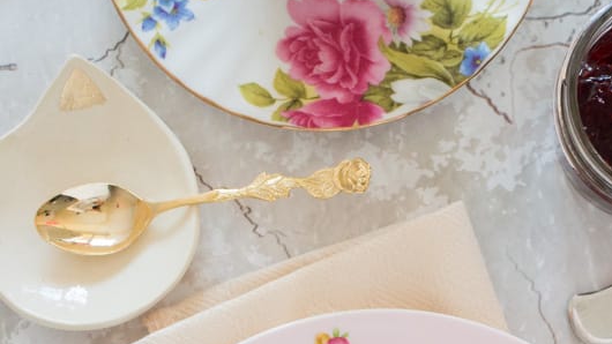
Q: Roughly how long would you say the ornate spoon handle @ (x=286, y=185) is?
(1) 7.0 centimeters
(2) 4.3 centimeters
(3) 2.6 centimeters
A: 1
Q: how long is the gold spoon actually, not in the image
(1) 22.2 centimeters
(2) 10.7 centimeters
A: 2
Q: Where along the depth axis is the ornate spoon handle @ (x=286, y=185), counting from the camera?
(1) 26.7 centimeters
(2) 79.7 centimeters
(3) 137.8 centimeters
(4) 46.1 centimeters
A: 4
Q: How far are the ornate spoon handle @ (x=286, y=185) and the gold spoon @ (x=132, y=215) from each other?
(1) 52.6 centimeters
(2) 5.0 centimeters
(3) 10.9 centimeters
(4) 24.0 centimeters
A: 2
